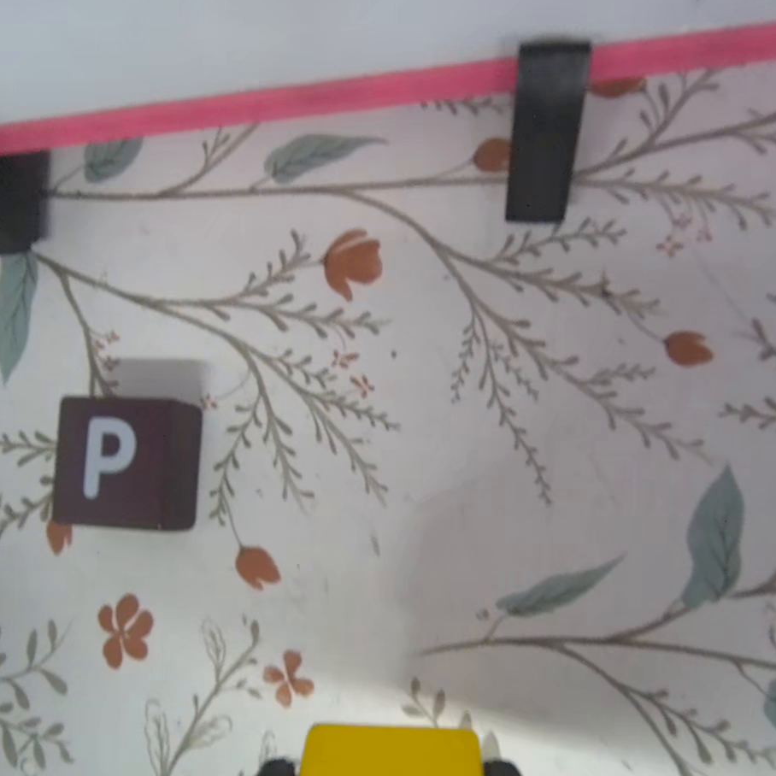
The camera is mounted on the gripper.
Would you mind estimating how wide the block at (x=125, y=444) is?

about 3.4 cm

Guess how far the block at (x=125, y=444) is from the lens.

about 13.6 cm

